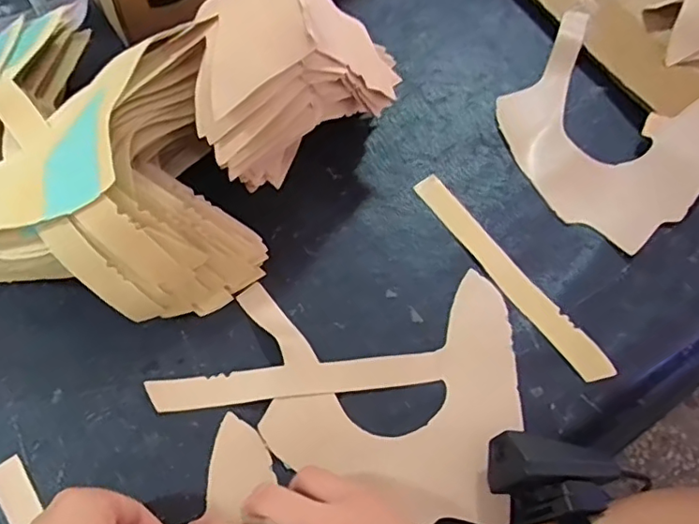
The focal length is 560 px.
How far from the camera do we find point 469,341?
1.168 feet

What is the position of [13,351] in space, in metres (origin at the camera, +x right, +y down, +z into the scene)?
(-0.210, 0.057, 0.342)

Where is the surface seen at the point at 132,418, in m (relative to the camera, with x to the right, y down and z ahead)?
(-0.132, 0.095, 0.327)

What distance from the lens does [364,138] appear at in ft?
1.424

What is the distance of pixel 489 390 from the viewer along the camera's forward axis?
339 mm

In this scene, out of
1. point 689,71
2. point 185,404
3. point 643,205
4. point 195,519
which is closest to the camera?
point 195,519

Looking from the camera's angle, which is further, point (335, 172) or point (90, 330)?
point (335, 172)

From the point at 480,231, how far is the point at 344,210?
0.095 meters

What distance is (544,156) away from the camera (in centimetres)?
42.1

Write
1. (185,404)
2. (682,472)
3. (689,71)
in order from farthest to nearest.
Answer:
(682,472), (689,71), (185,404)

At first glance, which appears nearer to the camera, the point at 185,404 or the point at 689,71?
the point at 185,404

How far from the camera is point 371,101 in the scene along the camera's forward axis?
1.222ft

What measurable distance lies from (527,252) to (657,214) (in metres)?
0.092

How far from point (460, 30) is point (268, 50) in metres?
0.228

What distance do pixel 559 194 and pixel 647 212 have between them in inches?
2.32

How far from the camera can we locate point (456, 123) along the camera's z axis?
1.453ft

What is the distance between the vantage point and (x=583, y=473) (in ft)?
0.947

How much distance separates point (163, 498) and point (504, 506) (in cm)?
19.6

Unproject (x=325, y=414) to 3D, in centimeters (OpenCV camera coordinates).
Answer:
(-1.5, 9.3, 33.0)

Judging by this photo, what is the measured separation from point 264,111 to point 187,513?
0.230m

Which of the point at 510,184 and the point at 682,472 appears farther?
the point at 682,472

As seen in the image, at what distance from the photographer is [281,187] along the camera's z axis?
1.347 ft

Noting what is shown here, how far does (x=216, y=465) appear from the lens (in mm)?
313
